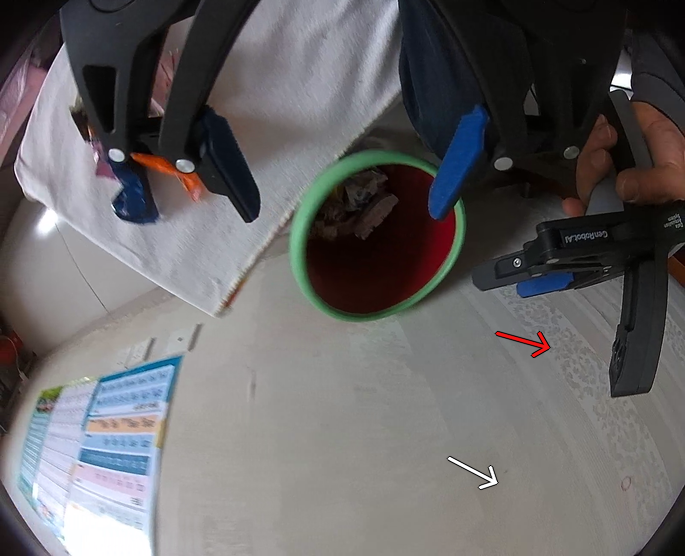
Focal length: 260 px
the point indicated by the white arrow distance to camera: 0.190 meters
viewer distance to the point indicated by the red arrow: 0.293 meters
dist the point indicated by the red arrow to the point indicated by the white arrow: 0.207 meters
